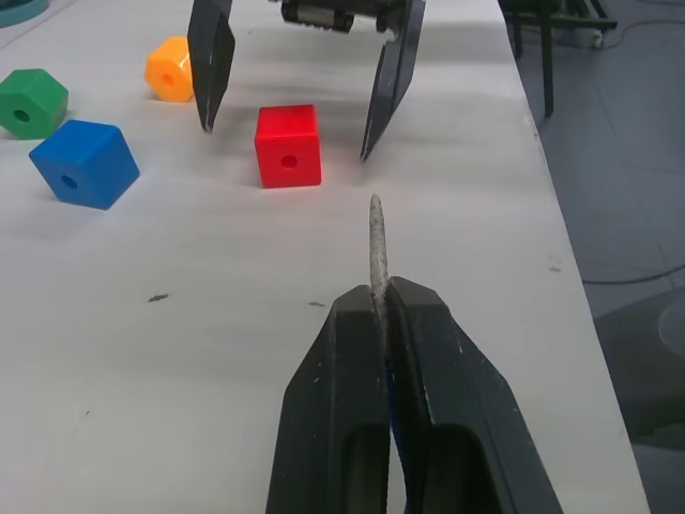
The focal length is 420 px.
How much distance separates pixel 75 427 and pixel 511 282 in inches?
6.33

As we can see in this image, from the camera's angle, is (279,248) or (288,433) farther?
(279,248)

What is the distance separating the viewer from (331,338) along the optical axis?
0.237 feet

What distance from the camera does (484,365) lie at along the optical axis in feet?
0.226

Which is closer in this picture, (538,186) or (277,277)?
(277,277)

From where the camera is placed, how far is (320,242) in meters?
0.182

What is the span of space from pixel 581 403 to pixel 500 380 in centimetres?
8.7

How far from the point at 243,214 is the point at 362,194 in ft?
0.186

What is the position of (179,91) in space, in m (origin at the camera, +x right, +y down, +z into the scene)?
(-0.100, -0.100, 0.258)

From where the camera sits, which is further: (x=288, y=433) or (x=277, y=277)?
(x=277, y=277)

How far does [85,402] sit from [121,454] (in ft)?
0.079

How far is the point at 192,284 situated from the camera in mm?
169

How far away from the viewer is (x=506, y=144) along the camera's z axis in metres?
0.228

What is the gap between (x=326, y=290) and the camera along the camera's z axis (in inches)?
6.47

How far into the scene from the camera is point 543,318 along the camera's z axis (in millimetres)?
154

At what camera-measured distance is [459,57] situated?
0.989ft

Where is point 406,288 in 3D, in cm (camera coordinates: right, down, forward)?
(1.3, 0.7, 8.8)

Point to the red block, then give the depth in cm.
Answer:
(288,146), 19.1 cm

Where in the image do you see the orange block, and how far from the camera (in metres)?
(170,69), 0.248 metres
